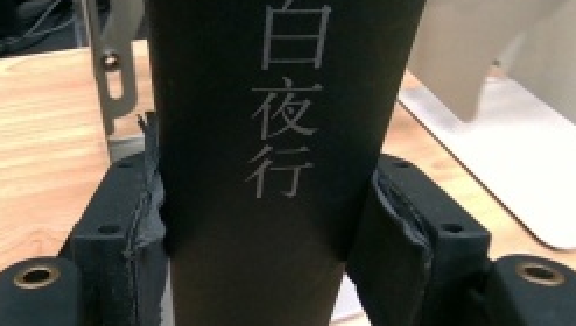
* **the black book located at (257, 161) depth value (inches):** 3.2
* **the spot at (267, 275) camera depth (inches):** 3.8
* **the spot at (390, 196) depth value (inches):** 3.8
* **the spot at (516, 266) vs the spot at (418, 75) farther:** spot at (418, 75)
